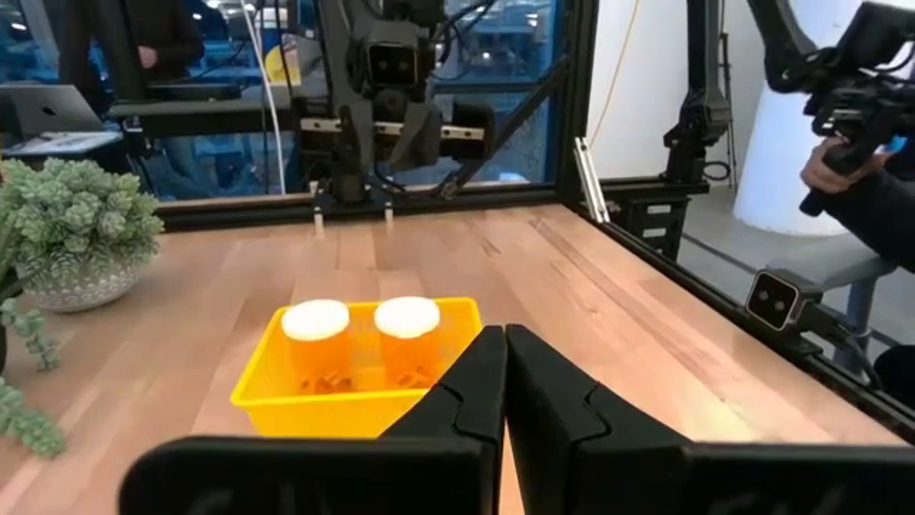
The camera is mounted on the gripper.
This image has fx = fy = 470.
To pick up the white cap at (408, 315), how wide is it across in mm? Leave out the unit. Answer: 45
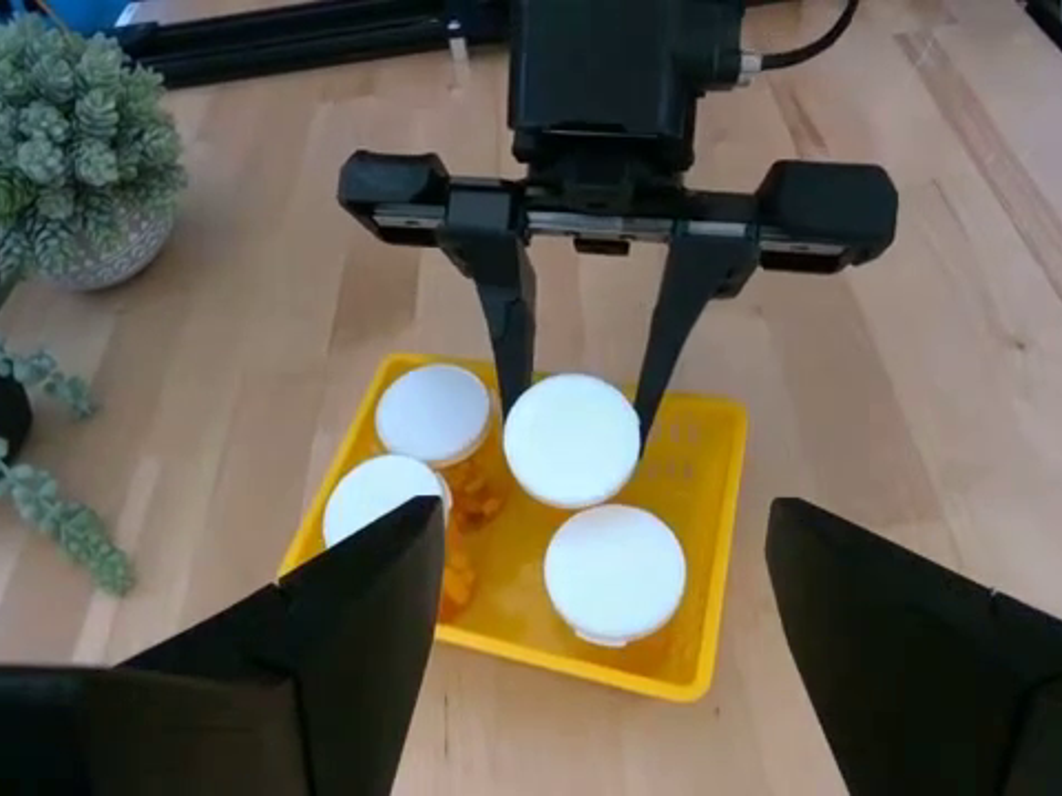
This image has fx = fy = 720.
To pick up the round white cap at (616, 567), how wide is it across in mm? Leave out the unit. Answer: 44
